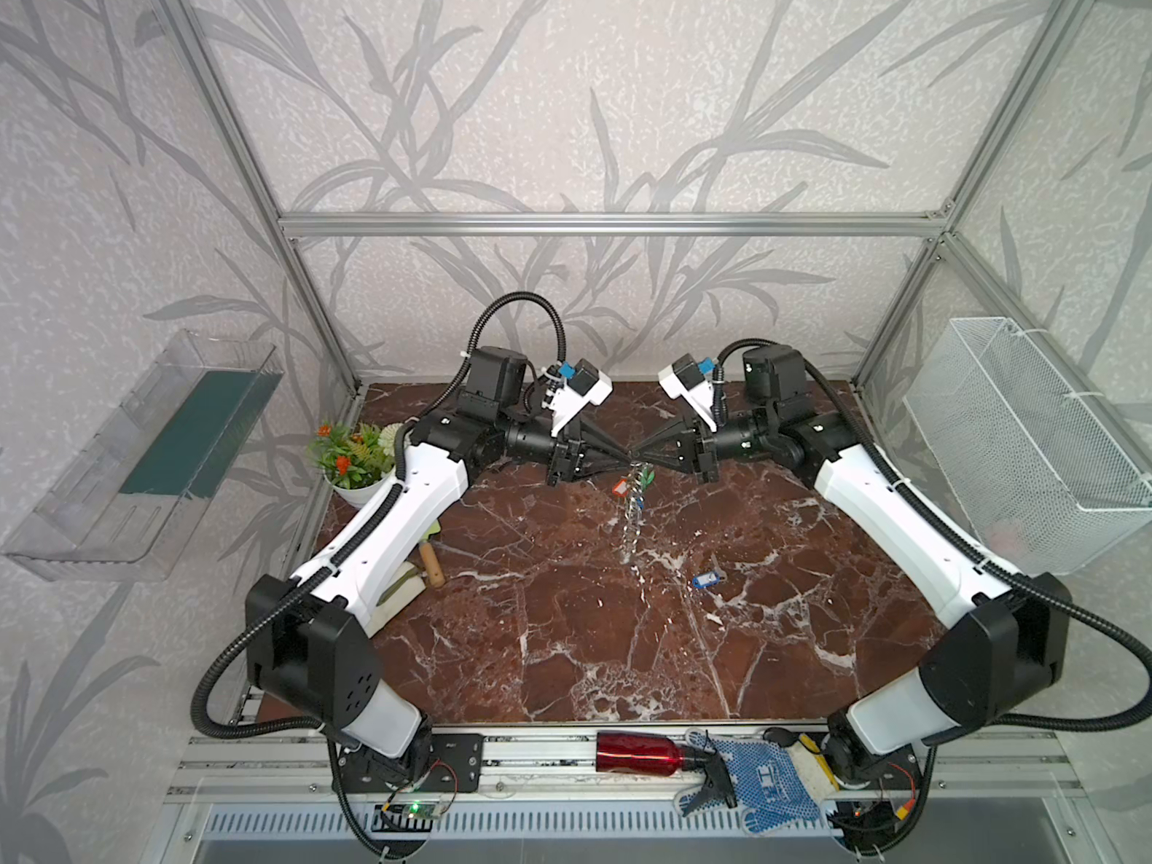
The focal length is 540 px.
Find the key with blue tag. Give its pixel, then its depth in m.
(711, 578), 0.927 m
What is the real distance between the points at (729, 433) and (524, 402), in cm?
25.3
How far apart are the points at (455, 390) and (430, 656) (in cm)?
47.1
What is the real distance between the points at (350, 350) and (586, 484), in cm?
62.6
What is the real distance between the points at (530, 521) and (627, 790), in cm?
45.2
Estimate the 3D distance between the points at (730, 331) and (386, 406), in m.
0.786
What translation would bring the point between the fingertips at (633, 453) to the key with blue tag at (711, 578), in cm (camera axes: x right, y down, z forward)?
15.6, 22.8, 23.4
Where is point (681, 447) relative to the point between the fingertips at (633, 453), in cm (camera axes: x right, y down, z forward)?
5.8, -0.8, -2.1
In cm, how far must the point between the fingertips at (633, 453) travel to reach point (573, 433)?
9.3
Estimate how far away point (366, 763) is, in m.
0.746
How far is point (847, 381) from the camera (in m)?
1.254
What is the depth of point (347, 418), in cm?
122.4
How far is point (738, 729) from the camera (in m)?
0.792
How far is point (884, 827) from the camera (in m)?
0.714
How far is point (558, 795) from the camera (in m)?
0.729
